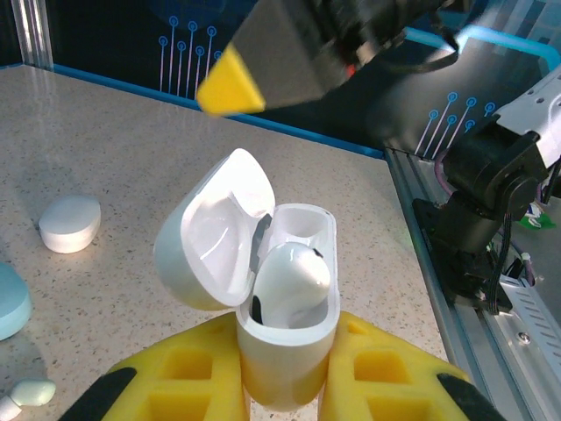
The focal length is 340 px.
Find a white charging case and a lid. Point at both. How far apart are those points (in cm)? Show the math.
White charging case: at (289, 352), depth ≈ 6.1 cm
Lid: at (211, 231), depth ≈ 7.0 cm
Difference across the image ≈ 2.6 cm
Depth difference = 7.0 - 6.1 = 0.9 cm
Total distance = √(difference across the image² + depth difference²) = √(2.6² + 0.9²) = 2.8 cm
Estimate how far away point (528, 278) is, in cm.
41.5
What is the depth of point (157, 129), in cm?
52.6
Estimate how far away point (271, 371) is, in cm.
6.5
